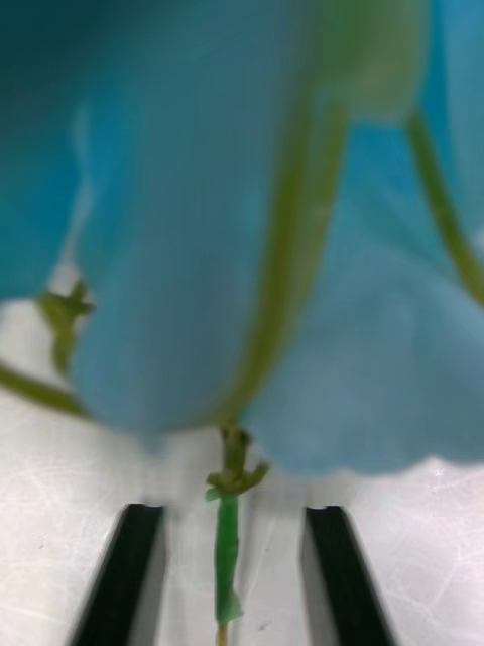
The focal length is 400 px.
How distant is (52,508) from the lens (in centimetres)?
10.6

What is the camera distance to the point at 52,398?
0.325ft

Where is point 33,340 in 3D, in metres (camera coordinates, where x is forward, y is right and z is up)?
(0.095, -0.049, -0.004)

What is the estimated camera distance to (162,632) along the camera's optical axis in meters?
0.117

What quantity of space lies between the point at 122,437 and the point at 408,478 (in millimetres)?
76

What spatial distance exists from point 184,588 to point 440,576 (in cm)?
7.3

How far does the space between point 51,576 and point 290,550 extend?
0.224ft

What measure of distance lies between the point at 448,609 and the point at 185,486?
86 mm

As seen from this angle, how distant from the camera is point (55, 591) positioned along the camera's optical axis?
113 mm

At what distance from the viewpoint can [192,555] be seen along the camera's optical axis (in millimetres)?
110

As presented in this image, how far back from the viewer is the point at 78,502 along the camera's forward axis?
0.348ft

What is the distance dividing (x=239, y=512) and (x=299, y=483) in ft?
0.060

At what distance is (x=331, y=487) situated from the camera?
0.344 ft

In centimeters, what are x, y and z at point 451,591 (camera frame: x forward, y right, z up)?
(11.3, 6.2, -7.7)

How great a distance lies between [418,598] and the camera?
0.114 metres

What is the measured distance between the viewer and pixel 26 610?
0.114 meters

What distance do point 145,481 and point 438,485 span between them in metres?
0.078

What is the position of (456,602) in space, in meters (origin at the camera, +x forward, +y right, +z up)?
(0.114, 0.064, -0.081)
